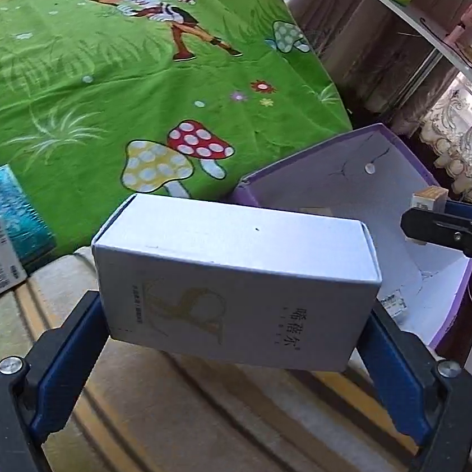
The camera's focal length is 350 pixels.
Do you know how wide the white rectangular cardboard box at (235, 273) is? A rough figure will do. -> Around 2 in across.
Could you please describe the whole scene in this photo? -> A gripper with black and blue jaws holds a white box over a beige and brown striped fabric surface. Behind it lies a bright green cloth printed with mushrooms and flowers, and to the right is an open box with purple edges and a pale interior. Another gripper tip holding a small box is visible at the right edge, near some curtains.
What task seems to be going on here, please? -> Picking up and moving boxes with grippers
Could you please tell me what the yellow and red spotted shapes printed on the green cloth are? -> Mushrooms
